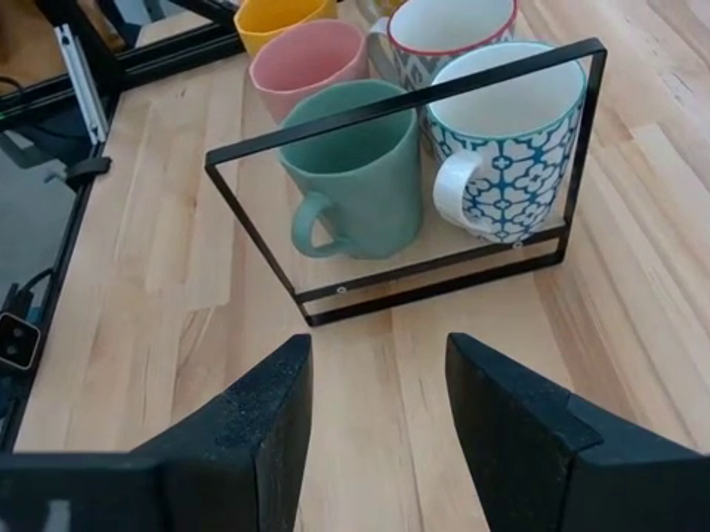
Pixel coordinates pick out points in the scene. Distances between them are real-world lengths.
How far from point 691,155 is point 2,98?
895 millimetres

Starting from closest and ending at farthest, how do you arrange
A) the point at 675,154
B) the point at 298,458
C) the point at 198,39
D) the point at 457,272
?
the point at 298,458, the point at 457,272, the point at 675,154, the point at 198,39

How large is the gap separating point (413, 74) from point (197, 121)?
0.363 meters

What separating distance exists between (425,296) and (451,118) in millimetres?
153

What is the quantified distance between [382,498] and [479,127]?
232 millimetres

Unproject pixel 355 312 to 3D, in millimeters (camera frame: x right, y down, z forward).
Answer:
(0, 37, 381)

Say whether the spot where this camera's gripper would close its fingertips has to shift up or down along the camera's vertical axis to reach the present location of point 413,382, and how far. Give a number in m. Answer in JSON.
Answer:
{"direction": "down", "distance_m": 0.064}

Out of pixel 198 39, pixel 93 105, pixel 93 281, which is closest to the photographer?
pixel 93 281

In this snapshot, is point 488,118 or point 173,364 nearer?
point 488,118

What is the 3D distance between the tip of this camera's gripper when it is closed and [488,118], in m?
0.182

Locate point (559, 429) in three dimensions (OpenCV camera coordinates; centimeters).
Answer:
(2.7, 2.2, 6.4)

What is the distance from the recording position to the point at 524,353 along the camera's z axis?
33.5 centimetres

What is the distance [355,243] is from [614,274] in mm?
190

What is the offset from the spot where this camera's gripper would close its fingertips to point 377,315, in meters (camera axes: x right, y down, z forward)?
(0.011, 0.020, 0.269)

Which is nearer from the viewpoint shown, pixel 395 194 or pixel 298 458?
pixel 298 458

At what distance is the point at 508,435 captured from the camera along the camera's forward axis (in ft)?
0.250

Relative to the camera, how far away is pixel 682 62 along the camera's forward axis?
1.478 feet

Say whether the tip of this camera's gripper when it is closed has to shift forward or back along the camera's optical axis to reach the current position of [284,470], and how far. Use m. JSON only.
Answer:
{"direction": "back", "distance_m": 0.035}

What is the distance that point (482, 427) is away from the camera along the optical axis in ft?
0.281

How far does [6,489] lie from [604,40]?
591mm

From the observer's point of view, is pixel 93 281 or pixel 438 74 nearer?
pixel 438 74

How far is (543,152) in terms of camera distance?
0.840 ft

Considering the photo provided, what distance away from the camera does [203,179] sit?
1.727ft

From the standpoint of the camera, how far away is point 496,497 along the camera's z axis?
8.1 cm

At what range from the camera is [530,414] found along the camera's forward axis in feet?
0.228

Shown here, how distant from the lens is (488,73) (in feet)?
0.762

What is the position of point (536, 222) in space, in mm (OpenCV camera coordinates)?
(116, -28, 312)
